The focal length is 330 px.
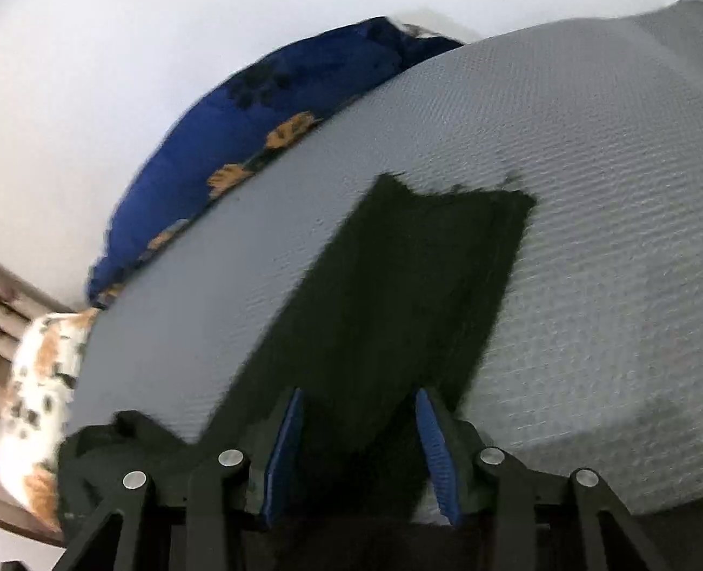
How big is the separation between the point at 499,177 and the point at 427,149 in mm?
63

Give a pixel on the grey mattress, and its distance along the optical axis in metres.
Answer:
(629, 185), 0.109 metres

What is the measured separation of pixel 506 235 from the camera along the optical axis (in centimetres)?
13.5

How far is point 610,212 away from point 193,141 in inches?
16.02

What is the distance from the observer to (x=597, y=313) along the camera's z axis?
0.097m

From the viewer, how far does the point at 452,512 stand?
62 mm

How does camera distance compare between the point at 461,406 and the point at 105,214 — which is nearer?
the point at 461,406

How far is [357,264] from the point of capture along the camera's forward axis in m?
0.171

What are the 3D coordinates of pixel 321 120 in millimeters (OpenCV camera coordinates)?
(-31, -174, 319)

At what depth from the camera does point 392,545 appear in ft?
0.319

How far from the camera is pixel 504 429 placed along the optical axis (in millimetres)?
98

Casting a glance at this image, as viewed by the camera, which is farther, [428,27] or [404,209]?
[428,27]

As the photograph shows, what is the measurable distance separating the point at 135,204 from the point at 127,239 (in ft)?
0.251

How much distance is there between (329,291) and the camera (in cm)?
16.9

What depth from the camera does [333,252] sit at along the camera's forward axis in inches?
7.20

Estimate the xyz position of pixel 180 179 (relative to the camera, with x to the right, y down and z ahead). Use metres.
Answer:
(-0.219, -0.139, 0.371)

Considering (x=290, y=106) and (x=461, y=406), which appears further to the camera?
(x=290, y=106)

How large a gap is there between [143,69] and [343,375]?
487 millimetres
